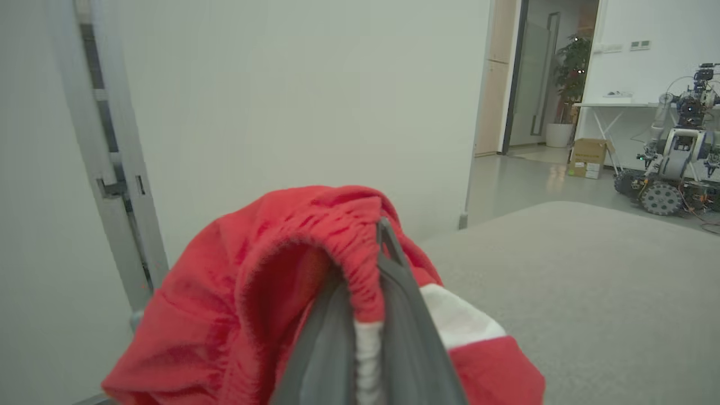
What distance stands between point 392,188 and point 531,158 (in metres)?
3.463

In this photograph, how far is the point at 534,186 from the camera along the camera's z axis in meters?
2.391

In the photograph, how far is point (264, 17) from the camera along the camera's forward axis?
0.533 m

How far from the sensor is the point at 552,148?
4228mm

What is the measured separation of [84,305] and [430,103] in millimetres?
936

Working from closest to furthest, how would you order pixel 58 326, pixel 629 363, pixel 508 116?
pixel 629 363 < pixel 58 326 < pixel 508 116

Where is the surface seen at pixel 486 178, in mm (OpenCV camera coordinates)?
(1232, -222, 2645)

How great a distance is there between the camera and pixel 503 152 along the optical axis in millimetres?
3780

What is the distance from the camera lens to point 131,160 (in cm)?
47.8

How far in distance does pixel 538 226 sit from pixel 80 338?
3.085 ft

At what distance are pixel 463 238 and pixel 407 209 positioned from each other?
1.203 ft

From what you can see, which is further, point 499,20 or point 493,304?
point 499,20

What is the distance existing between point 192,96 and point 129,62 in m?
0.102

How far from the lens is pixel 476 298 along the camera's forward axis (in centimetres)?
35.3

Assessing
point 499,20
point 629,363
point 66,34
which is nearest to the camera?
point 629,363

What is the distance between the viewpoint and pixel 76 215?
45.2 centimetres

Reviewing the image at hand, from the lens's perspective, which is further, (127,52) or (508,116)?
(508,116)

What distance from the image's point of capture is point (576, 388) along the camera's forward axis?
238 mm

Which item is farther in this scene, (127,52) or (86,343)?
(86,343)

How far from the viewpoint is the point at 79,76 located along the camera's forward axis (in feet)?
1.355

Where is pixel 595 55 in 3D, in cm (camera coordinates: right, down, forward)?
(229.2, -140.9, 256.0)

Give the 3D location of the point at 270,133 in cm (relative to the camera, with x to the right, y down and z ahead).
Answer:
(-19.1, -14.6, 59.6)

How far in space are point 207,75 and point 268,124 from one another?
139 millimetres
